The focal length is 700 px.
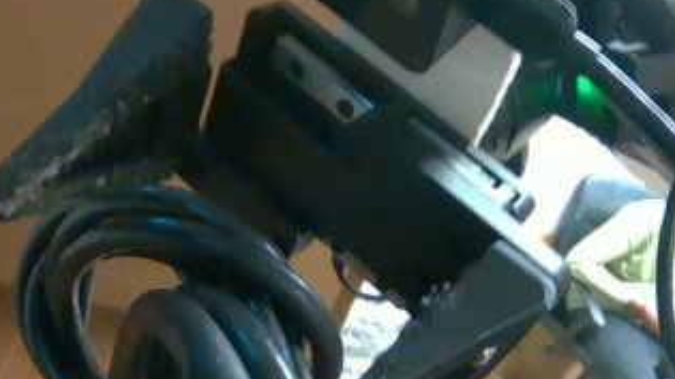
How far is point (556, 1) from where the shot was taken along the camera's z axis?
15.9 cm

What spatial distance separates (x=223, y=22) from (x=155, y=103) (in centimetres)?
63.4

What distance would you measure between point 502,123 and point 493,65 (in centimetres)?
6.1

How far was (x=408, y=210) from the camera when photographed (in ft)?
0.653

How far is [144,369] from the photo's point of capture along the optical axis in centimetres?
10.4

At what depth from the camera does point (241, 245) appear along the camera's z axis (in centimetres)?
10.8

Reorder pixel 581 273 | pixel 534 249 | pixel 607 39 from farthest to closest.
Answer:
1. pixel 581 273
2. pixel 607 39
3. pixel 534 249

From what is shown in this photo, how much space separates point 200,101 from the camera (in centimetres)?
22.6

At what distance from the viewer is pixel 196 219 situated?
111 mm

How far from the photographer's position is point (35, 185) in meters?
0.178

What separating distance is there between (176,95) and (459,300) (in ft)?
0.346

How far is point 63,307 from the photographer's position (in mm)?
133

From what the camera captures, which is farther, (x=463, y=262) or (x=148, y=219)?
(x=463, y=262)

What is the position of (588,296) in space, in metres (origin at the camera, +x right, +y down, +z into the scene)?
(0.898, 0.386, 2.485)

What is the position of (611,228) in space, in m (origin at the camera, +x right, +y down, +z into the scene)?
(0.979, 0.141, 2.506)

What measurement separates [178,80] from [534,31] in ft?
0.335

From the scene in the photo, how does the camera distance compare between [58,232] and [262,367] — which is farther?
[58,232]

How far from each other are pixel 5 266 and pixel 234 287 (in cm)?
85.0

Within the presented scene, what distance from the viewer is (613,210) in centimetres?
261.7

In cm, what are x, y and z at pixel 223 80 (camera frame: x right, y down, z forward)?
(-3.7, -3.5, 23.1)

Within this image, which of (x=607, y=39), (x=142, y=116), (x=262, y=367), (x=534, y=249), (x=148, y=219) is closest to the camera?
(x=262, y=367)

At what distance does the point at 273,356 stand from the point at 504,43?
10.7cm
